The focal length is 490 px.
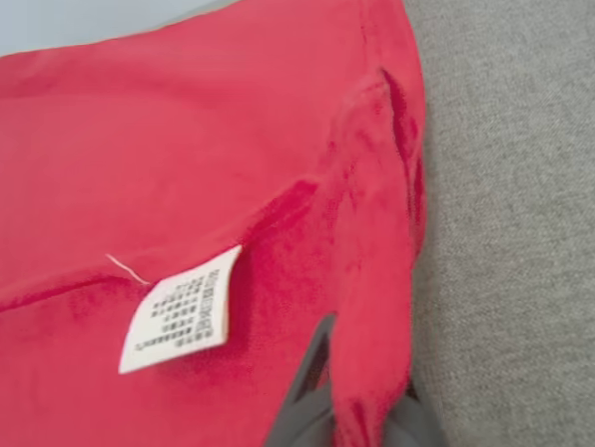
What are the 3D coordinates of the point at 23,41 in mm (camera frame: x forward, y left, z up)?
(565, 271, 177)

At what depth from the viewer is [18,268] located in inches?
7.37

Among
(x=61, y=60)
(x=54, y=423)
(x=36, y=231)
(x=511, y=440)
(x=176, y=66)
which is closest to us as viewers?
(x=511, y=440)

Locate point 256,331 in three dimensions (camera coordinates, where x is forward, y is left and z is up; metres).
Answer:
(0.130, 0.011, -0.028)

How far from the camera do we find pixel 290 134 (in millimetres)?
182

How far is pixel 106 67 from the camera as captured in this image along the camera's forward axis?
262 mm

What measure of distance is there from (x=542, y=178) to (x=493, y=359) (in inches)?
2.18

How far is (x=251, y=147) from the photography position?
18.6 cm

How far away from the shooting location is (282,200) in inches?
5.93

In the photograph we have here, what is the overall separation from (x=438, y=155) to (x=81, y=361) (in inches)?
4.79

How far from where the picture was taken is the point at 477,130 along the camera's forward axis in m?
0.150

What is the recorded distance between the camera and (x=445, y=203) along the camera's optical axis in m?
0.135

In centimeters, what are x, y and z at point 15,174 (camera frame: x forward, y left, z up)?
(23.3, 12.0, 1.9)

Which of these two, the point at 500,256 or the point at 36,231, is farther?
the point at 36,231

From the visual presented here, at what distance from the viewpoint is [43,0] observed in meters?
0.538

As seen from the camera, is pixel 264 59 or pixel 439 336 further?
pixel 264 59

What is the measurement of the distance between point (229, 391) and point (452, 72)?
13.0 cm

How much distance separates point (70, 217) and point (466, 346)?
155mm

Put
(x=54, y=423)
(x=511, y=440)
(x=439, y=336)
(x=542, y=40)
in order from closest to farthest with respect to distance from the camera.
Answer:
(x=511, y=440) → (x=439, y=336) → (x=54, y=423) → (x=542, y=40)

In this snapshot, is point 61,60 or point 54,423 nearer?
point 54,423

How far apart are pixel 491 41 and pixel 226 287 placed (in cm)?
13.1

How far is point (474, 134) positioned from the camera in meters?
0.149

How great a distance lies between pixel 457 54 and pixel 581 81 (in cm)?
4.7
